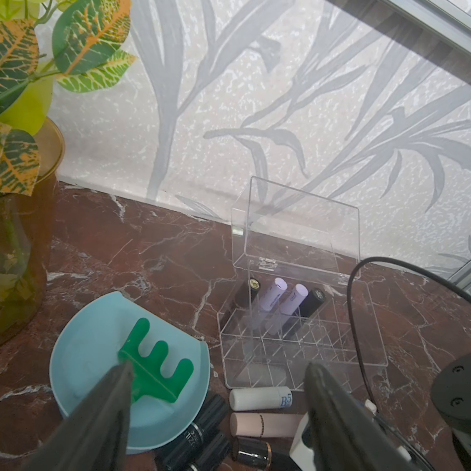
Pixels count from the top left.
**If I nudge the green toy rake closer to the white tube, which way does it travel in the photo, right or left?**
right

**Assuming the lens faces south, is the white tube west or east of the green toy rake?**
west

